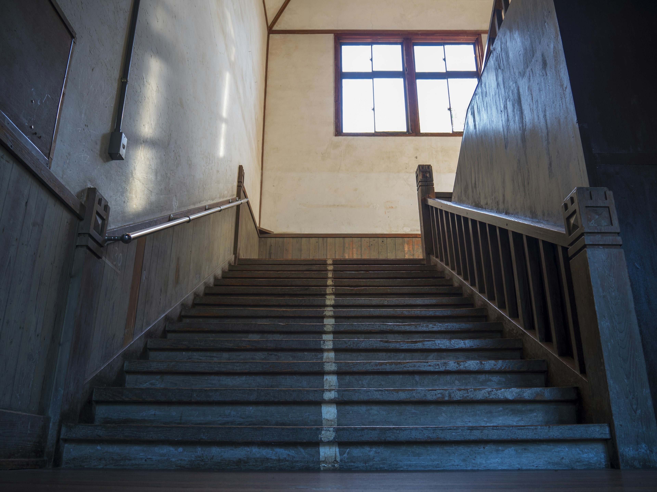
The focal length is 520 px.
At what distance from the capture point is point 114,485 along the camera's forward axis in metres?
1.40

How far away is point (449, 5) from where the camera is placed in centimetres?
898

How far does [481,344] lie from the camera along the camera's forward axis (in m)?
2.83

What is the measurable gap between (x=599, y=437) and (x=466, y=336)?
1.22 metres

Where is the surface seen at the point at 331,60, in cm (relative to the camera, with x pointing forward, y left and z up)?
(862, -5, 310)

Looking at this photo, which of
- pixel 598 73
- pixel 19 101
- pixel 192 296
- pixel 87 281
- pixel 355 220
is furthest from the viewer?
pixel 355 220

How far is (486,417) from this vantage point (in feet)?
7.14

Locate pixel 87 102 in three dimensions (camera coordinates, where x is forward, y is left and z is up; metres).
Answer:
(2.24, 1.05, 0.62)

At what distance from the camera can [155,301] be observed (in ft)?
10.1

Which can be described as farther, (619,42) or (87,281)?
(619,42)

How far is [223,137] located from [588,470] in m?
4.11

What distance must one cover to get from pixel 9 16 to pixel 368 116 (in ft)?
22.9

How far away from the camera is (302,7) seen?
8.90 metres

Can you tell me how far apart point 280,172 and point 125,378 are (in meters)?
5.62

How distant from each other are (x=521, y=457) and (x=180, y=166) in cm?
281

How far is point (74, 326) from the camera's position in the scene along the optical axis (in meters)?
2.06

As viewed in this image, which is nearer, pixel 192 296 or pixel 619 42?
pixel 619 42

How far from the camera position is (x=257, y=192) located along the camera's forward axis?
738cm

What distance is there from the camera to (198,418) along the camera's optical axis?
7.09ft

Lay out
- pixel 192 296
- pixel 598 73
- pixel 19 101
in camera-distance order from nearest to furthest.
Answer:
pixel 19 101, pixel 598 73, pixel 192 296

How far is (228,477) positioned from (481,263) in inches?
94.8

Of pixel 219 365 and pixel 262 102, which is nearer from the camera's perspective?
pixel 219 365

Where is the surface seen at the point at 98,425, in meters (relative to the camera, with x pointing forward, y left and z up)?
(1.94, 0.86, -0.68)
